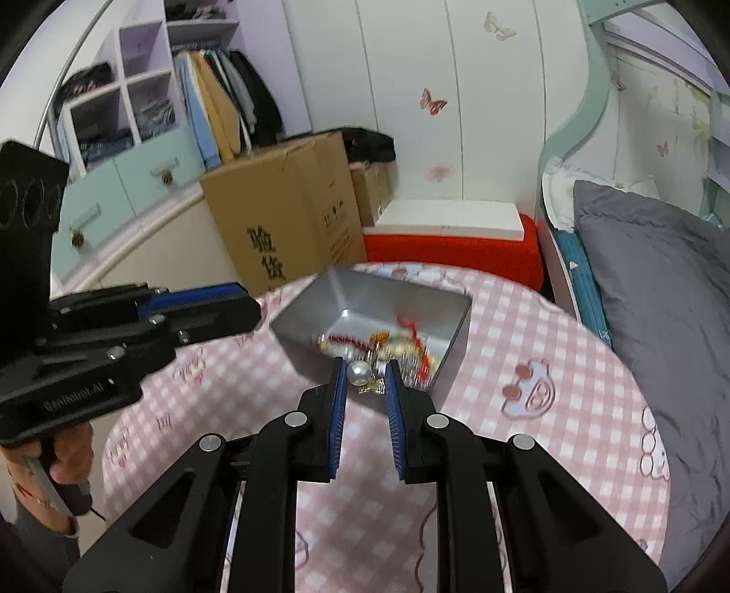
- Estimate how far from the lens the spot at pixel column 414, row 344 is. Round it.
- 25 centimeters
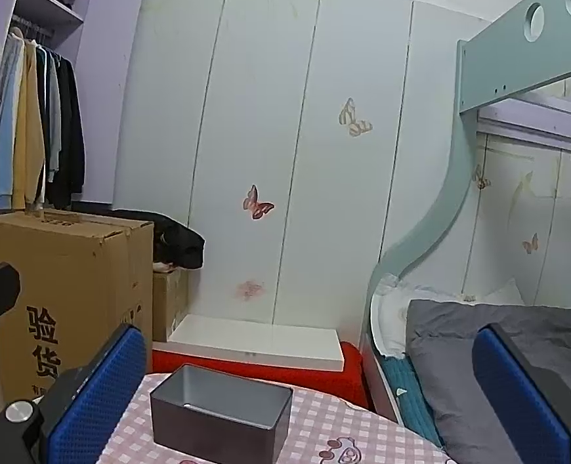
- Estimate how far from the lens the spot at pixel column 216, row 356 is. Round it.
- 136 centimeters
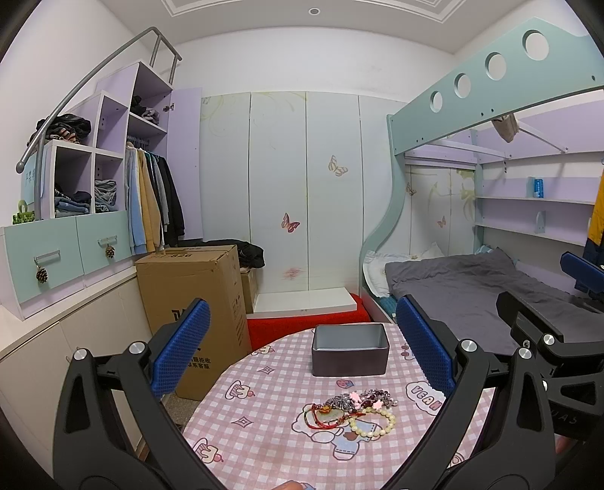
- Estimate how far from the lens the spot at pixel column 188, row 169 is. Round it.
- 139 centimeters
